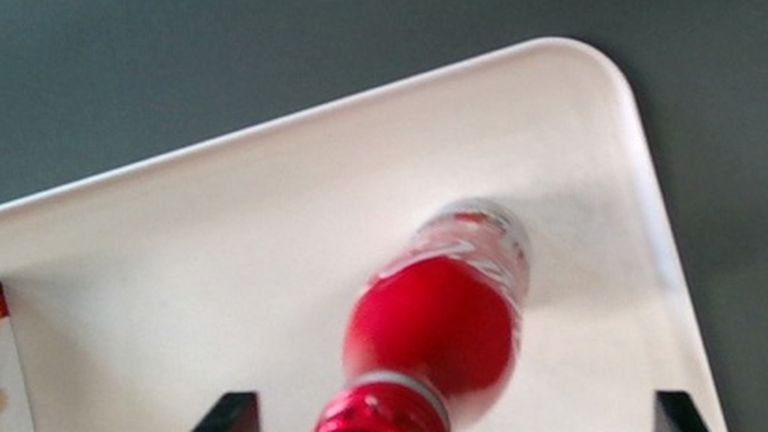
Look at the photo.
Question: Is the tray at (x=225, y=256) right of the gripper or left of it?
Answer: Left

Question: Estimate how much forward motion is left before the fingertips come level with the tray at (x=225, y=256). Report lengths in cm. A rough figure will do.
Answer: 17 cm

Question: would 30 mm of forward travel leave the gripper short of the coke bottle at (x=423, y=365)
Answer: No

